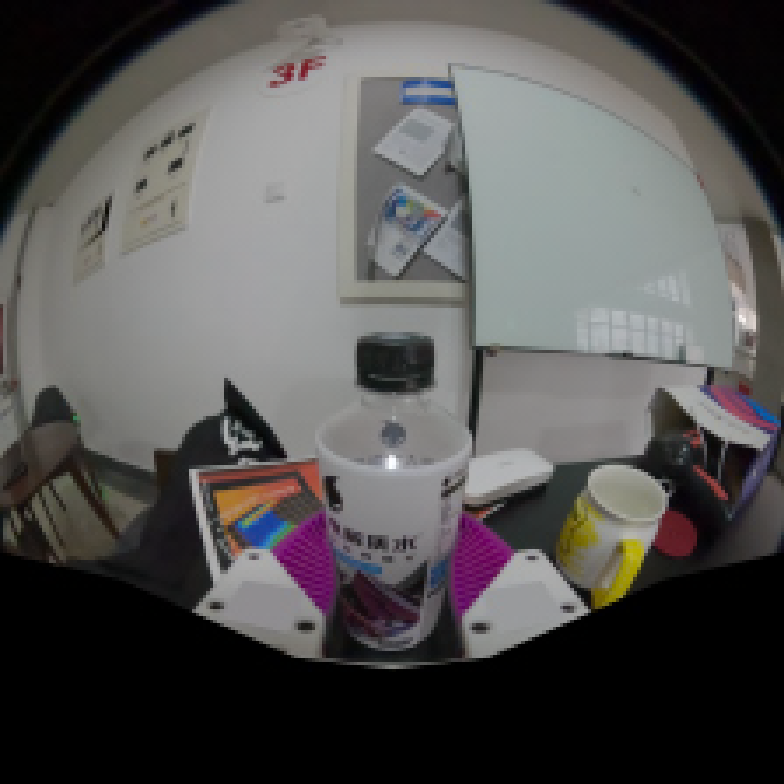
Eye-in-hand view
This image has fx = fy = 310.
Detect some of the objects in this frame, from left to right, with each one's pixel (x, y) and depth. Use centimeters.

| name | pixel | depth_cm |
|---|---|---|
| black cloth bag | [169, 561] | 28.1 |
| colorful book | [239, 509] | 27.2 |
| white paper sheet | [407, 218] | 92.3 |
| gray bulletin board | [411, 285] | 99.2 |
| white paper sheet | [418, 141] | 82.2 |
| white paper sheet | [449, 246] | 94.3 |
| yellow and white mug | [607, 533] | 15.8 |

